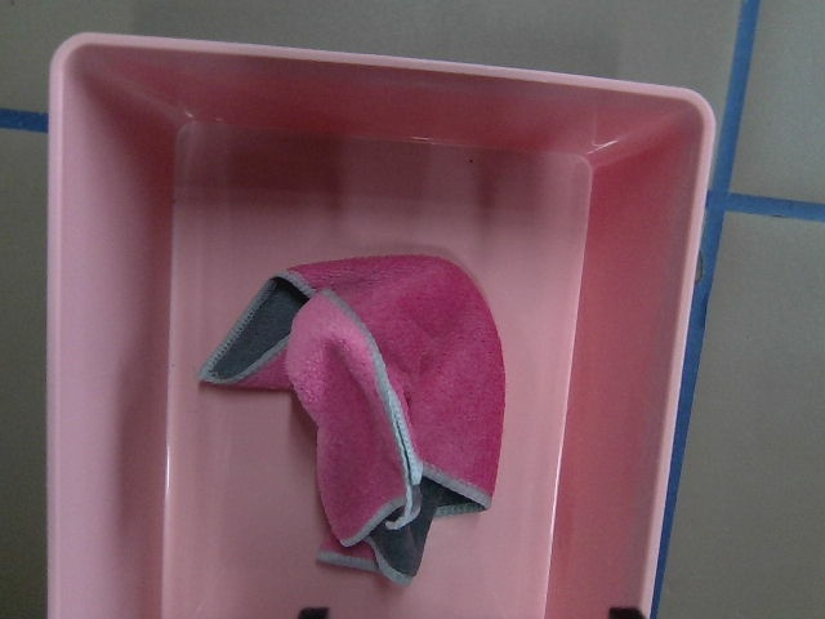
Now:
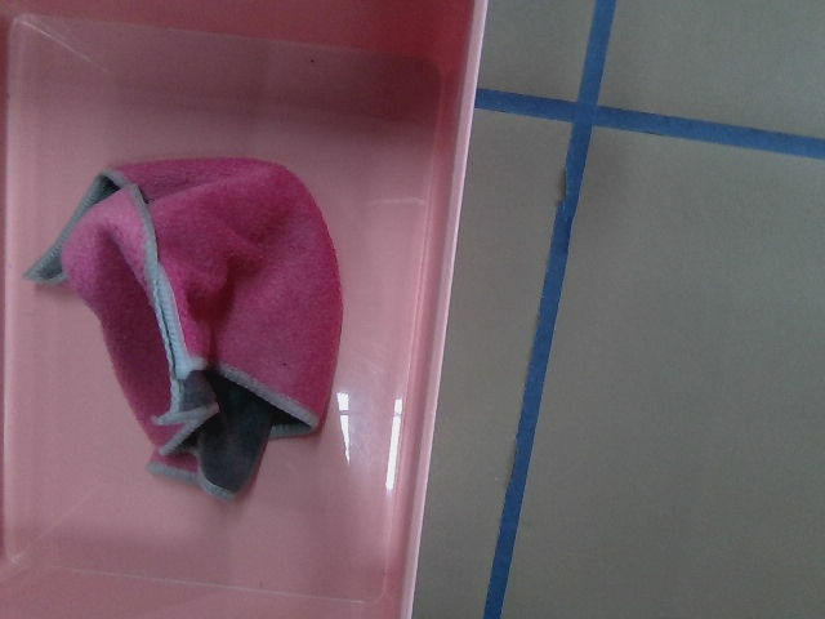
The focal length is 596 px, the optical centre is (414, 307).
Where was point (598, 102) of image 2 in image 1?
[730, 189]
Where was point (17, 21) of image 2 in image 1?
[184, 129]
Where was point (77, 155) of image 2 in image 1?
[244, 256]
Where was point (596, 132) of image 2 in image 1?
[727, 216]
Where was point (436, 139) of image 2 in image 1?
[584, 230]
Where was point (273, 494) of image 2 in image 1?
[434, 571]
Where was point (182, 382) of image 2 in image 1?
[414, 487]
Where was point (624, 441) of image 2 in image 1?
[757, 496]
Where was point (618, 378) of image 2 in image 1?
[751, 438]
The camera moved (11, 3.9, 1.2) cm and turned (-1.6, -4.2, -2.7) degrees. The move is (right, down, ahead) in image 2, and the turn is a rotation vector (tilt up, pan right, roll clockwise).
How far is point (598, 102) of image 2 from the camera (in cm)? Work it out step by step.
Same point in image 1: (730, 189)
Lens distortion: small
Corrected for the turn = (730, 189) rotated by (1.6, 4.2, 2.7) degrees = (796, 183)
Disparity in x = 796 - 598 = 198 px
Pixels from centre = 796 - 414 = 382 px
Depth = (focal length * move right - pixels from centre * move ahead) / disparity = (596 * 11 - 382 * 1.2) / 198 = (6556 - 458.4) / 198 = 6097.6 / 198 = 30.8 cm
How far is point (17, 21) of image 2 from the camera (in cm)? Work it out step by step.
Same point in image 1: (184, 129)
Lens distortion: small
Corrected for the turn = (184, 129) rotated by (1.6, 4.2, 2.7) degrees = (240, 106)
Disparity in x = 240 - 17 = 223 px
Pixels from centre = 240 - 414 = -174 px
Depth = (focal length * move right - pixels from centre * move ahead) / disparity = (596 * 11 - (-174) * 1.2) / 223 = (6556 - (-208.8)) / 223 = 6764.8 / 223 = 30.3 cm
